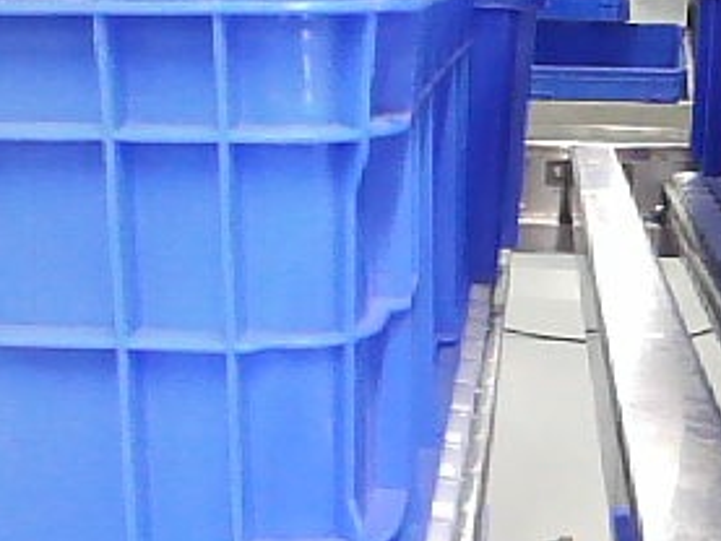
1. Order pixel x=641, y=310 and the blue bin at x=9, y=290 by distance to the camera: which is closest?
the blue bin at x=9, y=290
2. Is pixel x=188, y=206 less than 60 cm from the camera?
yes
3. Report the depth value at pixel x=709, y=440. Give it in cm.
~42.9 cm
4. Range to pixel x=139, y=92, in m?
~0.284 m
